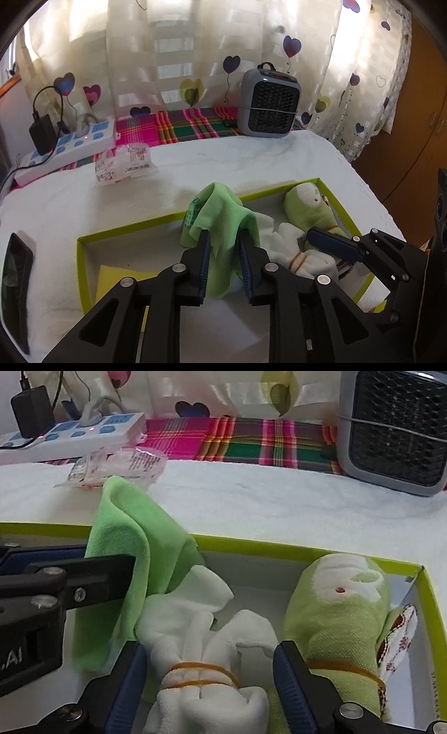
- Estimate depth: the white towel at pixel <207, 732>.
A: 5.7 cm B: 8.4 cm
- B
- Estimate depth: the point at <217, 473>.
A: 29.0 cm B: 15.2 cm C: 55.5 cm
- A
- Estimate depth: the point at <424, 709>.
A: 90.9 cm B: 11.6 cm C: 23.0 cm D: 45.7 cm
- B
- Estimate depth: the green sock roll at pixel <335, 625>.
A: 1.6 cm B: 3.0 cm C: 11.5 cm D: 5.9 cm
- C
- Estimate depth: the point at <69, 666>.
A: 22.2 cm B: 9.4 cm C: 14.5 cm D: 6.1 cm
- C
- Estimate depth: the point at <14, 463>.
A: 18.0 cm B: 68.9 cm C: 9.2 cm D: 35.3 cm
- D
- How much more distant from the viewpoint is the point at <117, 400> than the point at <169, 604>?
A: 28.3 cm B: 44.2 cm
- A
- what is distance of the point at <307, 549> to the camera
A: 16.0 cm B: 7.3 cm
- A
